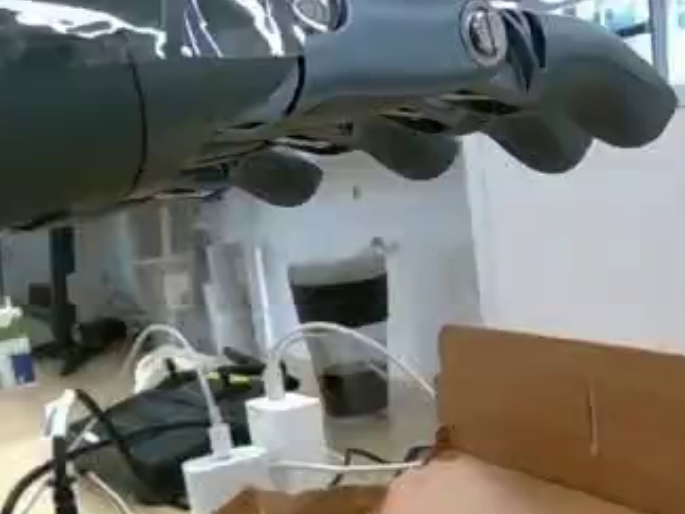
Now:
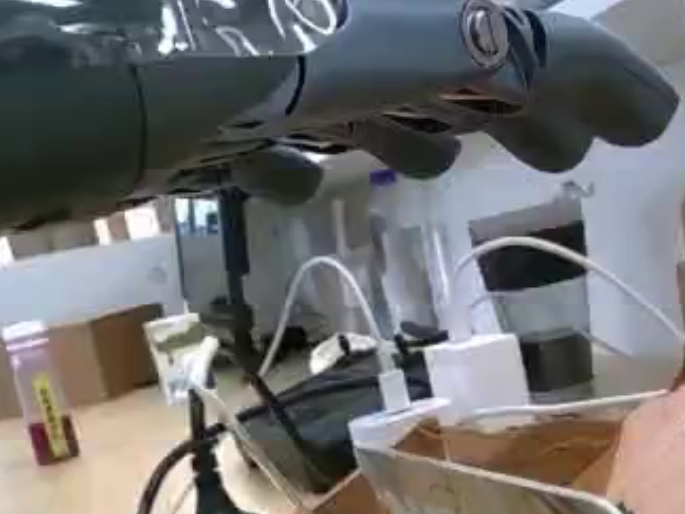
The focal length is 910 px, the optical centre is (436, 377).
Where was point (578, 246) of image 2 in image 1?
[380, 294]
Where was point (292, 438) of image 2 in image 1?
[125, 457]
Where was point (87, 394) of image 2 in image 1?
out of view
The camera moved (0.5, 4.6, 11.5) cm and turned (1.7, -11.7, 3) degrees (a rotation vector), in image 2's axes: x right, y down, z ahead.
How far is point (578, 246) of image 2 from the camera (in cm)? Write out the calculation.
In image 1: (380, 294)
Lens distortion: small
With the camera's turn undone = (380, 294) rotated by (-1.7, 11.7, -3) degrees = (563, 319)
Disparity in y = 319 - 246 = 73 px
Pixels from centre = 319 - 377 = -58 px
Depth = (focal length * move down - pixels from centre * move ahead) / disparity = (910 * 4.6 - (-58) * 11.5) / 73 = (4186 - (-667)) / 73 = 4853 / 73 = 66.5 cm
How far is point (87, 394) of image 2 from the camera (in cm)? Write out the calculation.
In image 1: out of view, so can't triangulate
Depth ≈ 124.2 cm
